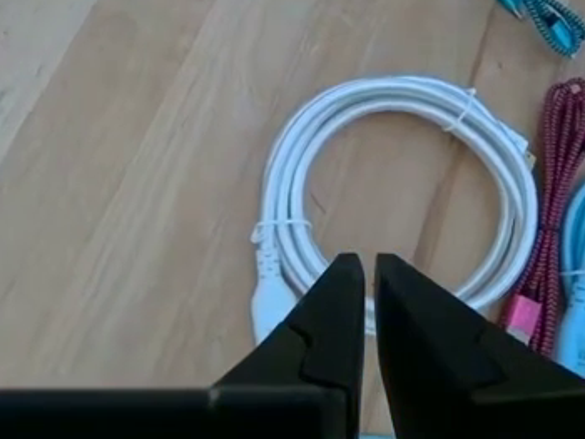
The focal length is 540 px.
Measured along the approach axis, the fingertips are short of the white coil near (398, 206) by 15.3 cm.
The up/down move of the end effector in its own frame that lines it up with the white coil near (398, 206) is 5.0 cm down.
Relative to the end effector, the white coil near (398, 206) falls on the right.
